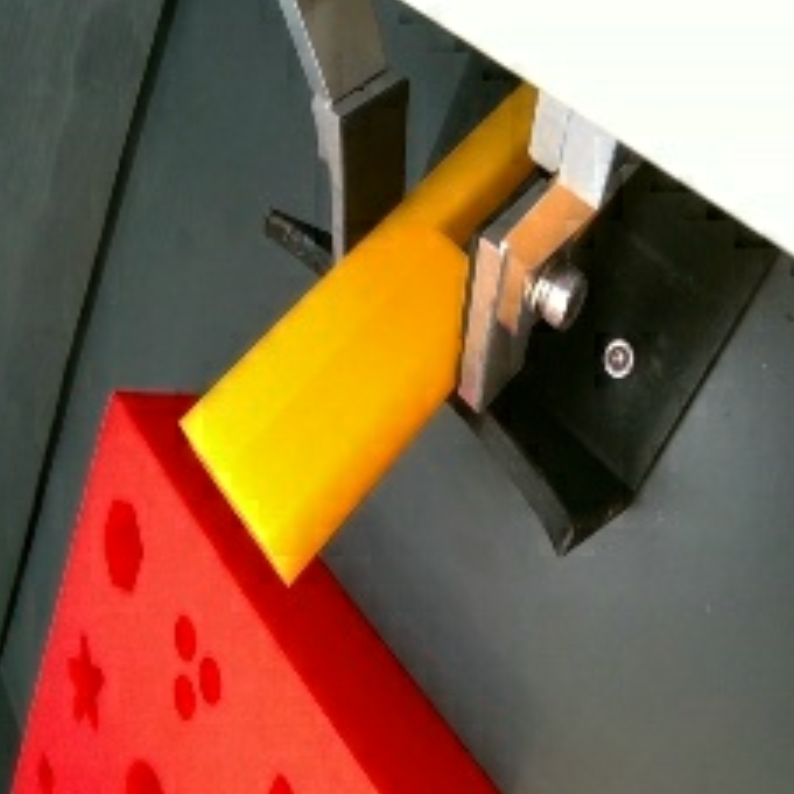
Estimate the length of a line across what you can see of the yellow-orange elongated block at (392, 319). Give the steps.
Physical size: about 4.3 cm
Endpoints: (340, 266), (453, 380)
Size in the image = sqrt((453 - 340)^2 + (380 - 266)^2) = 161 px
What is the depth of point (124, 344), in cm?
36.0
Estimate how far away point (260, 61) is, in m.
0.287
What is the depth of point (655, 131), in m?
0.066
